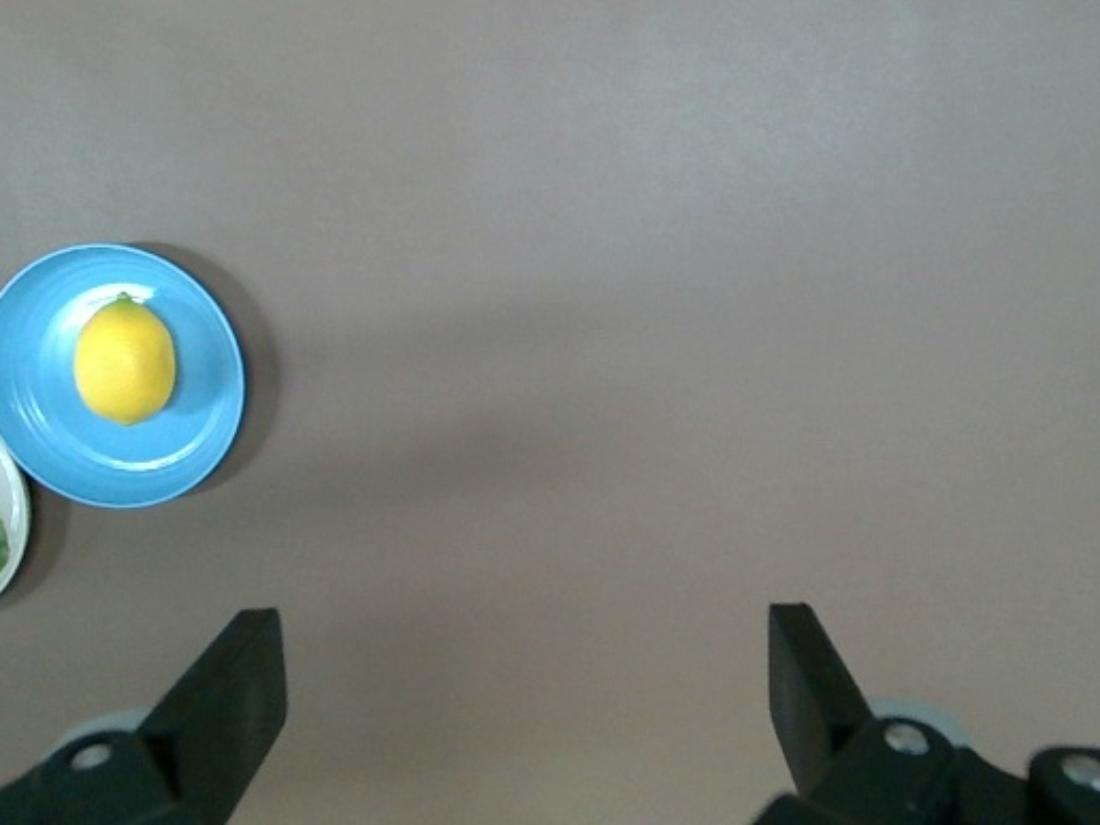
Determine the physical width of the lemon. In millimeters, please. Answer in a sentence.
A grasp on the lemon requires a jaw opening of about 76 millimetres.
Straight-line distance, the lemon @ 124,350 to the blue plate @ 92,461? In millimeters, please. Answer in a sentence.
The lemon @ 124,350 and the blue plate @ 92,461 are 123 millimetres apart.
